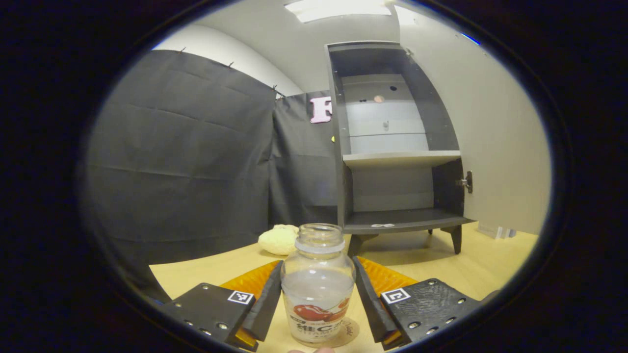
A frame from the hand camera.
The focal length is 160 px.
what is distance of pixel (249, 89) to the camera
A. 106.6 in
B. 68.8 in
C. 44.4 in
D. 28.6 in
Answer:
C
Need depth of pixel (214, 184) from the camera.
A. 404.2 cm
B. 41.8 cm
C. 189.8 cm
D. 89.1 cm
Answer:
D
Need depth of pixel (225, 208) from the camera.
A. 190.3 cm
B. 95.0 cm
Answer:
B
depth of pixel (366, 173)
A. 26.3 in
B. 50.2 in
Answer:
A
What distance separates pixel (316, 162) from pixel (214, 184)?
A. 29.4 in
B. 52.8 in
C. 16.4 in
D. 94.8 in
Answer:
A
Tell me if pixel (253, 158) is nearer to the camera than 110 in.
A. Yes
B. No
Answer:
A
